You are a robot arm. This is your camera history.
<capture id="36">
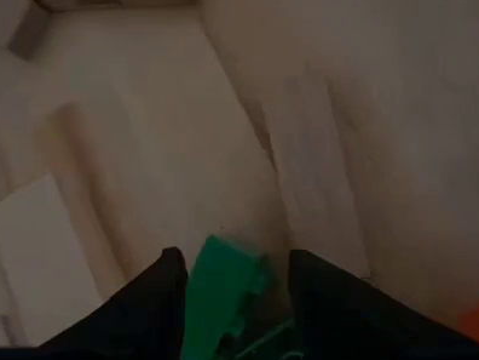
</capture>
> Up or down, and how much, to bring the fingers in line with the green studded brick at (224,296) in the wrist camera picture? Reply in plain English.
In the wrist camera image, the vertical offset of the green studded brick at (224,296) from the gripper's pointing line is 20mm down.
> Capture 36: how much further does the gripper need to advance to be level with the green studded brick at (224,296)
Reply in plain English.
Projected onto the approach axis, the distance from the fingertips to the green studded brick at (224,296) comes to 17mm.
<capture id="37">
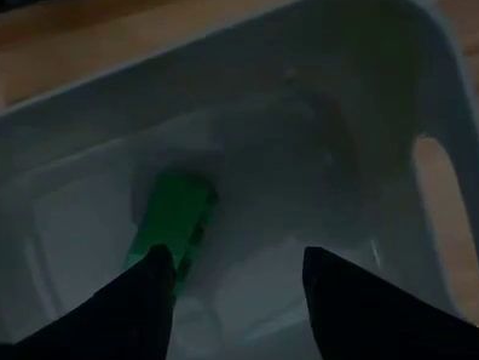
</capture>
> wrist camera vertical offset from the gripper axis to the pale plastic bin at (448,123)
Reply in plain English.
Relative to where the jaws point in the wrist view, the pale plastic bin at (448,123) is 41mm up.
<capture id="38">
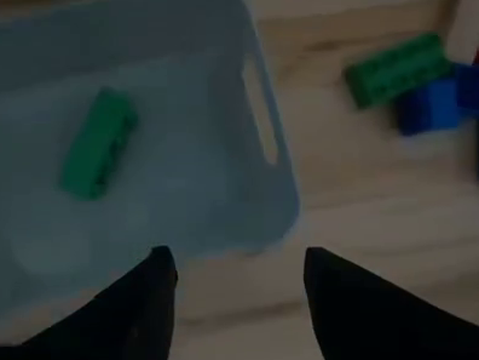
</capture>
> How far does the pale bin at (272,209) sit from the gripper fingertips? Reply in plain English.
The pale bin at (272,209) is located 116mm from the end effector's fingertips.
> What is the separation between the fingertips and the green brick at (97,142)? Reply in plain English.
Measured at the fingertips, my distance to the green brick at (97,142) is 148mm.
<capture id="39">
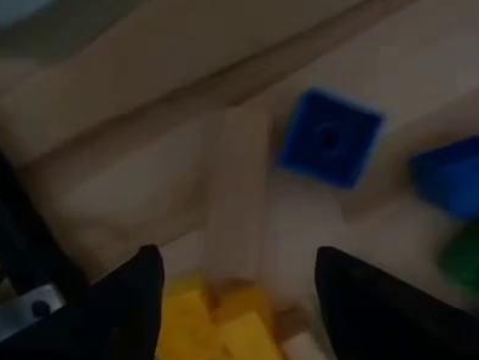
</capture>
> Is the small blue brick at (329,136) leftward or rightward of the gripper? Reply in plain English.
Horizontally, the small blue brick at (329,136) is offset from the gripper to the right.
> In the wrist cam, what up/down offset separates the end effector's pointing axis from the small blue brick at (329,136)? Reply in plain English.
To line the gripper up with the small blue brick at (329,136) in its own frame, it must move 26mm up.
